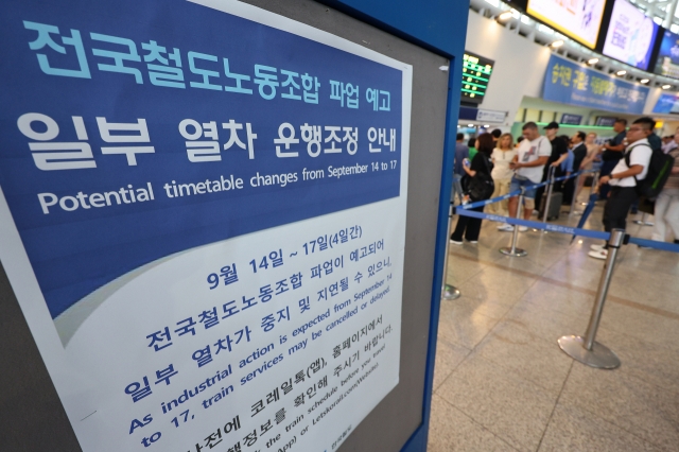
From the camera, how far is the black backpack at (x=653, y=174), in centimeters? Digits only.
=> 372.9
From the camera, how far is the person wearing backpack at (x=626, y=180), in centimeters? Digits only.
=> 388.3
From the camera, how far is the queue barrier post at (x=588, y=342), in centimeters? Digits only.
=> 278.9
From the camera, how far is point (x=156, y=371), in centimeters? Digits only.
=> 111.1
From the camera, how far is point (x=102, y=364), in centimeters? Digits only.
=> 105.3
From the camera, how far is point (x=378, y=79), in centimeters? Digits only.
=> 134.1
